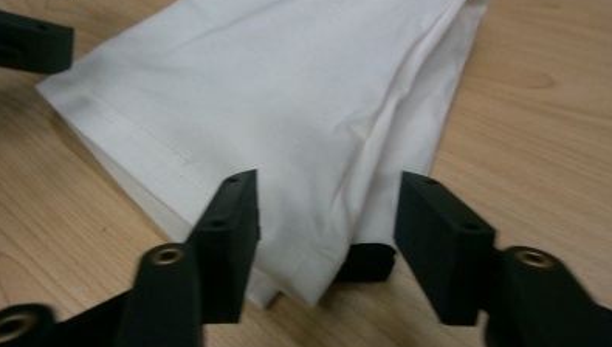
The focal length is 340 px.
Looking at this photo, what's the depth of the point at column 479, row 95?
0.169 metres
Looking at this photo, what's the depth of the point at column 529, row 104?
0.163 metres
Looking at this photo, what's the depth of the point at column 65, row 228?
0.149 metres
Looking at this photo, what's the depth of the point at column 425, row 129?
0.152 metres
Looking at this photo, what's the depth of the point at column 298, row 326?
0.119 metres
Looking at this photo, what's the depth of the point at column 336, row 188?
0.122 metres
